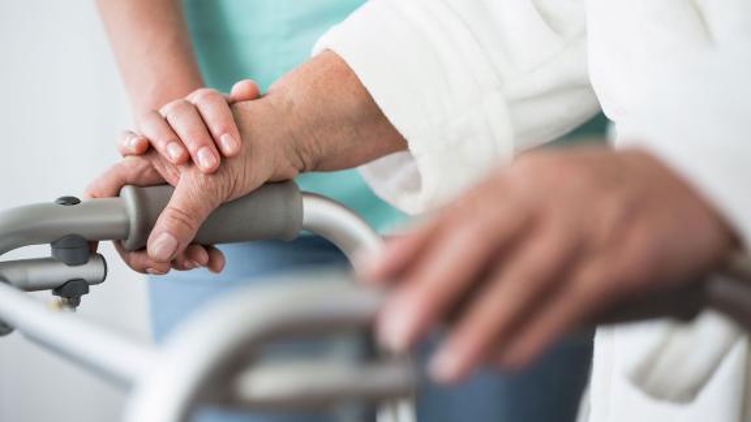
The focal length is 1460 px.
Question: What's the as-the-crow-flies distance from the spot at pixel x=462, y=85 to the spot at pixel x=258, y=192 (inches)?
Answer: I'd say 8 inches.

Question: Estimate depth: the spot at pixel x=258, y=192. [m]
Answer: Approximately 1.03 metres.

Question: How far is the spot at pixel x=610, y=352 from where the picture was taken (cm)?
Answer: I'd say 105 centimetres.

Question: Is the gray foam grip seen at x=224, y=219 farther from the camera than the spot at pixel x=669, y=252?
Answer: yes

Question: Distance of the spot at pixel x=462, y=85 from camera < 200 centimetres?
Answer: yes

